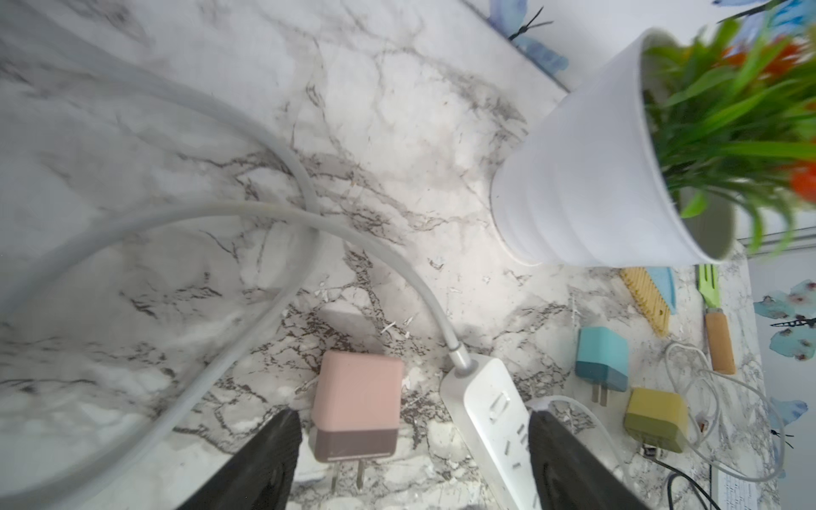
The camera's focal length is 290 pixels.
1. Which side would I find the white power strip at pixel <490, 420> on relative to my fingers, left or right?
Right
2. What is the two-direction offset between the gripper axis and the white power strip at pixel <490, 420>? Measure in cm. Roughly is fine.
5cm to the right and 8cm down
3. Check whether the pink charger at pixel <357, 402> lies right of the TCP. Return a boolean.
False
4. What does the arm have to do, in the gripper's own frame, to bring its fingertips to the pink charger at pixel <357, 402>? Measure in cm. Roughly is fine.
3cm to the left, 4cm down and 3cm forward
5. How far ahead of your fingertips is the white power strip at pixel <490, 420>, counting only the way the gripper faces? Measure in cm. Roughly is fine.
Around 6cm
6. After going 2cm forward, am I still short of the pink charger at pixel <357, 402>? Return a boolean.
True
